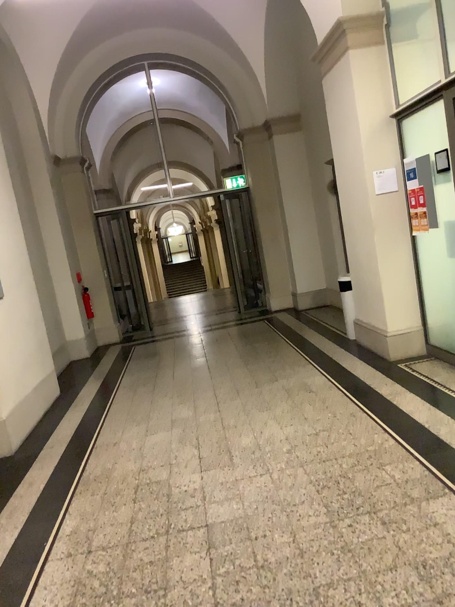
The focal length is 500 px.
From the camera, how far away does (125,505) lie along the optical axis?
2.89 meters

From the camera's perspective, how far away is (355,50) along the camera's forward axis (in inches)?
173

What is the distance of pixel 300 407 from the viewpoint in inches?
154

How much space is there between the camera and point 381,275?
468 cm

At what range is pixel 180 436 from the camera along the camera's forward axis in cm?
375

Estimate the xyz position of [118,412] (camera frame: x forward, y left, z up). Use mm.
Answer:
(4508, 964, -1034)

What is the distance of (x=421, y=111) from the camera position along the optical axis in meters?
3.95

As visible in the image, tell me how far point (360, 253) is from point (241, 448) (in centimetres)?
241

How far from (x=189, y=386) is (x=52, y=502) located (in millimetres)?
2043

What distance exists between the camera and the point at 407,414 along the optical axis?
3414 mm

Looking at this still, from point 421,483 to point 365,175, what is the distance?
288 centimetres

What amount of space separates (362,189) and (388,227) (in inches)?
16.5

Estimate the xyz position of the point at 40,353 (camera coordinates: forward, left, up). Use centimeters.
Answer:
(498, 184, -56)

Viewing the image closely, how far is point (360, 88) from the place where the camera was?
4.47 m

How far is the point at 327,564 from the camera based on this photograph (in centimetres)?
210

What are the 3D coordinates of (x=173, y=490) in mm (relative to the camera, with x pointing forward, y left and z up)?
(2953, 313, -1135)

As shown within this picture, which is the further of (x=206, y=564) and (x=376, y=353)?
(x=376, y=353)

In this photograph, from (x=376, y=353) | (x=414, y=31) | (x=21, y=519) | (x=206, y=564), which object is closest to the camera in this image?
(x=206, y=564)

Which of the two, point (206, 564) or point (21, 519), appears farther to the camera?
point (21, 519)

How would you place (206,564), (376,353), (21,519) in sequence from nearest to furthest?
(206,564)
(21,519)
(376,353)

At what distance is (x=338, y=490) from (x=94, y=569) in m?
1.26

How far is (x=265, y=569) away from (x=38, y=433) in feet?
9.16
